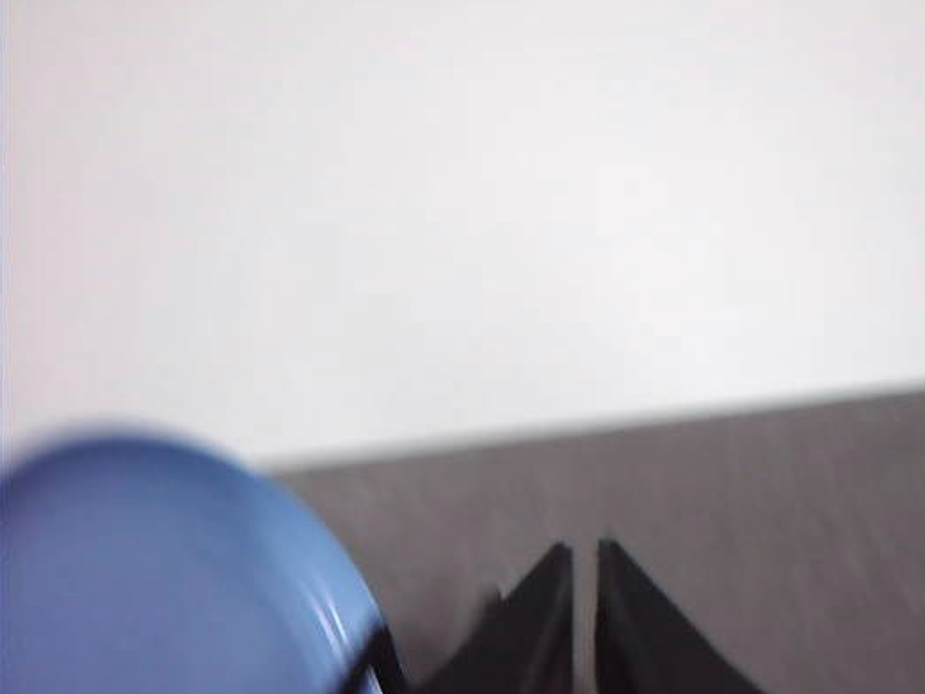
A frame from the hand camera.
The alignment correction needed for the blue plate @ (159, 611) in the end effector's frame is 0.18 meters left and 0.14 meters down.
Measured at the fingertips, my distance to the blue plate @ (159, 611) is 0.28 meters.
